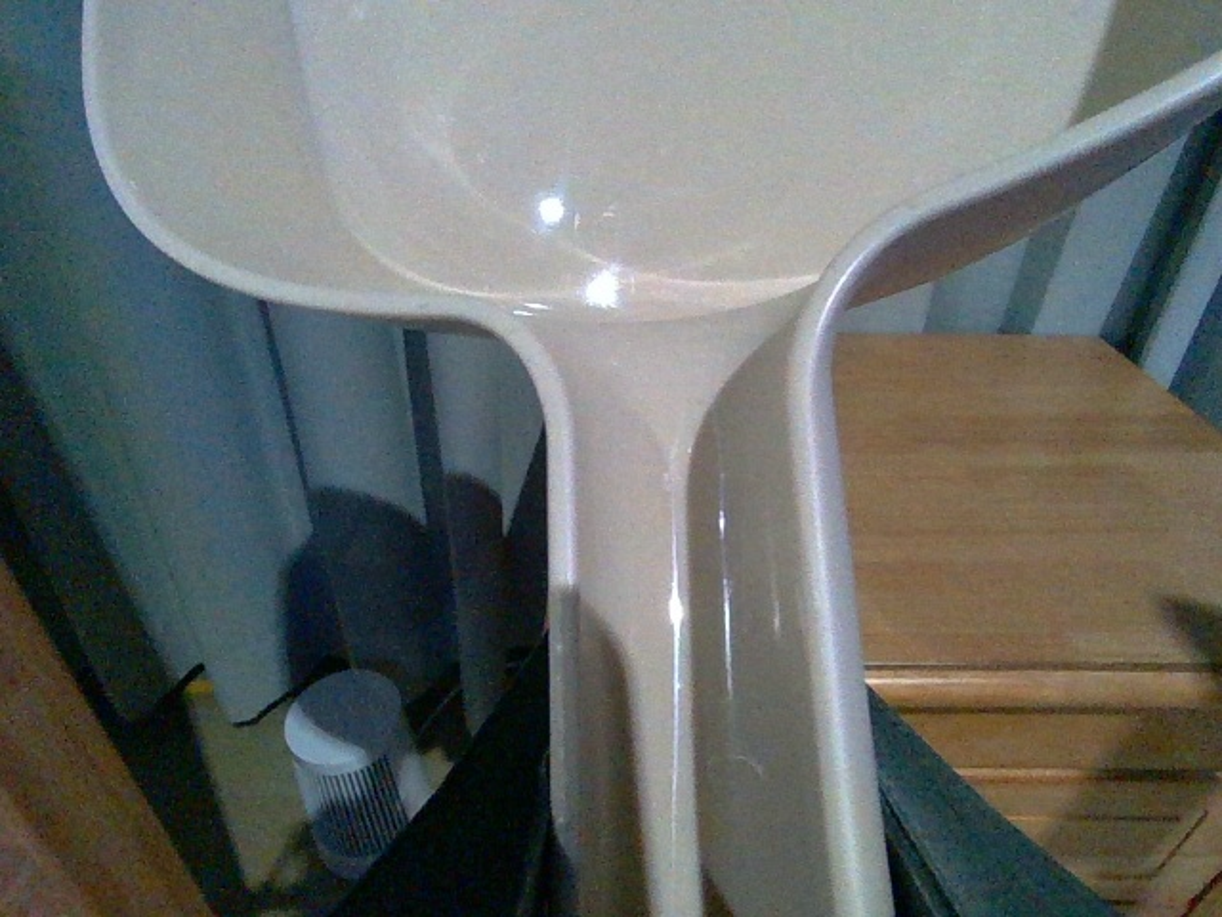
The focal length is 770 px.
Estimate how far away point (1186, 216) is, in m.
0.64
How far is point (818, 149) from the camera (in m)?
0.16
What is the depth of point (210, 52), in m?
0.18
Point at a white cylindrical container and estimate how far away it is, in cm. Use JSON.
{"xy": [363, 782], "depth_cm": 70.8}
